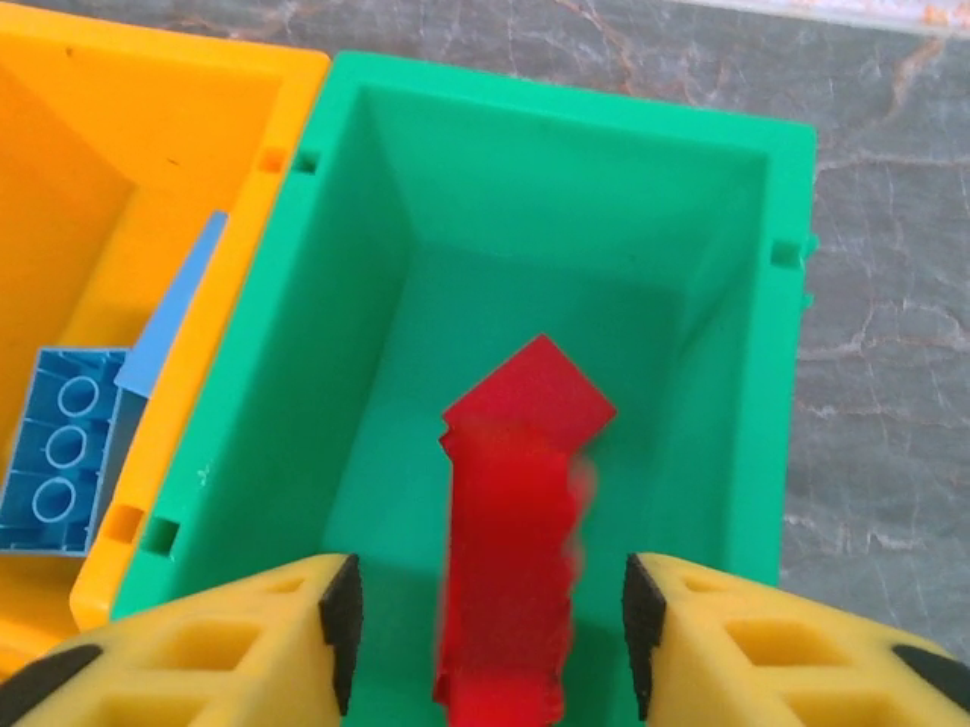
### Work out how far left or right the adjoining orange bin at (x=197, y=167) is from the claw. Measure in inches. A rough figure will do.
Left by 4in.

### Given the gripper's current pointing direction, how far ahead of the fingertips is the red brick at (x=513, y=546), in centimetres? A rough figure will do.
4cm.

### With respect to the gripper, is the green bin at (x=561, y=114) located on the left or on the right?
Right.

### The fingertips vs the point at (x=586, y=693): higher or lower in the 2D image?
Higher.

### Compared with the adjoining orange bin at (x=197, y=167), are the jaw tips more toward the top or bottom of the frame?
Bottom.

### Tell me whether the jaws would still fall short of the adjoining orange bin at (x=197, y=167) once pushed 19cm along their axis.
No.

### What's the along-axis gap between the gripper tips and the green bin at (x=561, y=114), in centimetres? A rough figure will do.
9cm.

